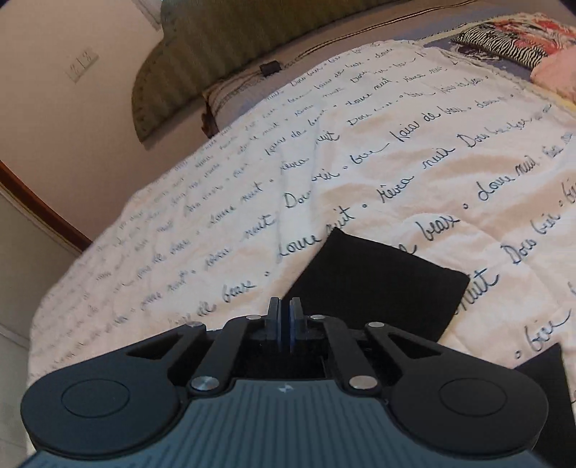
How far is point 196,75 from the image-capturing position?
3.061ft

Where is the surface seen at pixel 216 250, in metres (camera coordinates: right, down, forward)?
(-0.089, 0.008, 0.325)

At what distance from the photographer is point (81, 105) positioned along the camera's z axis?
0.85 meters

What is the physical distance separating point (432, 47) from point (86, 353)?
885 mm

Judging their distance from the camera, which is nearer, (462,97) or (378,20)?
(462,97)

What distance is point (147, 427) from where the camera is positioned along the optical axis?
40 mm

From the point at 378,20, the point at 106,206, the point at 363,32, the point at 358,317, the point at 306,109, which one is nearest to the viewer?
the point at 358,317

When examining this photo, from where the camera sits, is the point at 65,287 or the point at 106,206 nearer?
the point at 65,287

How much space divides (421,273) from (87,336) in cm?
52.7

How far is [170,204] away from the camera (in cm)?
46.4

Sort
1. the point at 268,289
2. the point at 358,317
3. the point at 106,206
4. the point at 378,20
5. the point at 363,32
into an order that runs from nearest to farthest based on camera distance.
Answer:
the point at 358,317
the point at 268,289
the point at 363,32
the point at 378,20
the point at 106,206

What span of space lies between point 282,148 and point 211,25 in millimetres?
909

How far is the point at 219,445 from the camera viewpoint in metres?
0.04

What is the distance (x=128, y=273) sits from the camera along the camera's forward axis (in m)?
0.40

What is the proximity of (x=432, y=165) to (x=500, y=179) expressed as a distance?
0.07 metres

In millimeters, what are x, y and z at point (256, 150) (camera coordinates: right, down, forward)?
(-51, -150, 412)

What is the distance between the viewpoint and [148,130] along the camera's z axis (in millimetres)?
1029

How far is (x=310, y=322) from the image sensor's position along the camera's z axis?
0.09 metres

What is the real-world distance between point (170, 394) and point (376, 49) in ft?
2.06

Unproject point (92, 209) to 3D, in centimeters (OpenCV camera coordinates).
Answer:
(-110.2, -19.6, 122.1)

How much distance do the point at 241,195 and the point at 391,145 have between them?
0.21 m

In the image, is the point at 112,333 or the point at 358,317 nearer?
the point at 358,317

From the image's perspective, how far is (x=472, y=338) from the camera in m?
0.15
